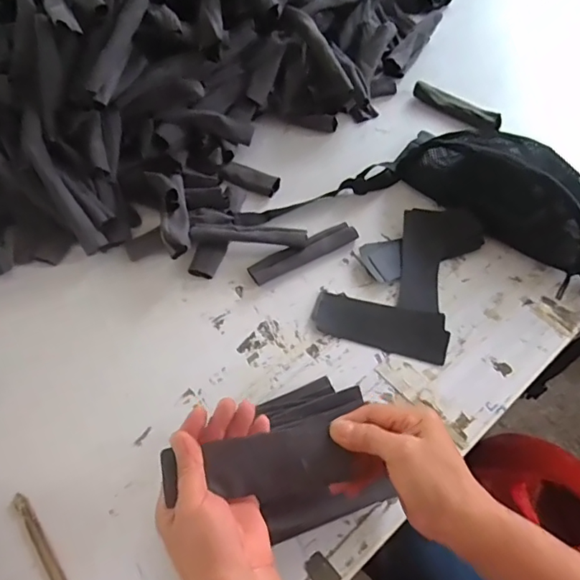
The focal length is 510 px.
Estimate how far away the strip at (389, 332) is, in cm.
61.0
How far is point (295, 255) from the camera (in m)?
0.662
